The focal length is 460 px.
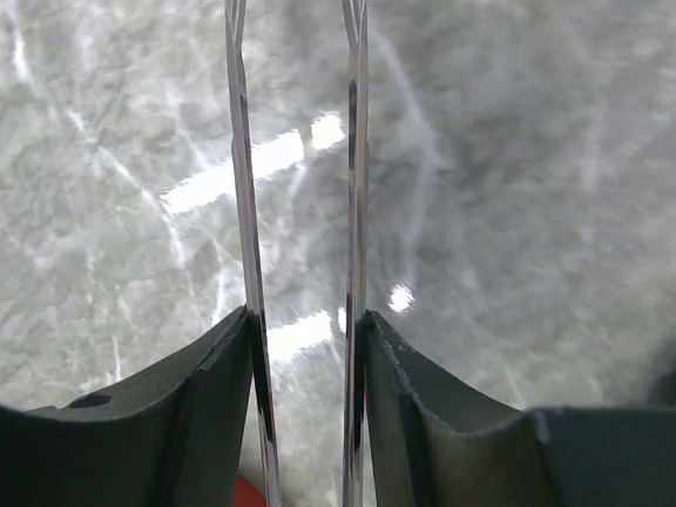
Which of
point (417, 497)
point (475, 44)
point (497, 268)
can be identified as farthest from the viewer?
point (497, 268)

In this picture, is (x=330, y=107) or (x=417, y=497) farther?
(x=330, y=107)

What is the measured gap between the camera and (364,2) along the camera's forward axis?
183mm

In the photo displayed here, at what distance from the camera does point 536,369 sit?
220 millimetres

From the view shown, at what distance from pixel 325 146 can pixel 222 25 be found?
64mm

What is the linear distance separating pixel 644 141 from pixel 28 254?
0.28 metres

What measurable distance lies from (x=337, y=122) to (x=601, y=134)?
10.9 cm

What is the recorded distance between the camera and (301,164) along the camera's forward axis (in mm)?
201

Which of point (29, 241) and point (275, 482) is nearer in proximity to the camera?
point (29, 241)

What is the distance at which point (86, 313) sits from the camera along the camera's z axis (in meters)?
0.23

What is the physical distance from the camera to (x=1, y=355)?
238mm

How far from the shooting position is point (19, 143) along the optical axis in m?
0.21

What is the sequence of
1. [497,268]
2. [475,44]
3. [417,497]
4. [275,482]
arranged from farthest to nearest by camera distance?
[275,482], [497,268], [475,44], [417,497]

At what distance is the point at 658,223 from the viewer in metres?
0.20

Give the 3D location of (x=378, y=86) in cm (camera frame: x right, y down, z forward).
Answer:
(1.7, -6.9, 19.1)

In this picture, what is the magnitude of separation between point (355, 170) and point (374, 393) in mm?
115

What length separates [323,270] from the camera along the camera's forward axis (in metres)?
0.21

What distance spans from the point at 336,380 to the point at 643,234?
154 mm

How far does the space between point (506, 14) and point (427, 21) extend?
0.03m

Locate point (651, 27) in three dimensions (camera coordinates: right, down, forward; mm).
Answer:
(120, -86, 179)

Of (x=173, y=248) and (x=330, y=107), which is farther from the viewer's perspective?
(x=173, y=248)

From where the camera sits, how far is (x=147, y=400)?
73 mm

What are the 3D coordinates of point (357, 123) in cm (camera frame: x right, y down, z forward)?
(0.8, -5.5, 19.5)
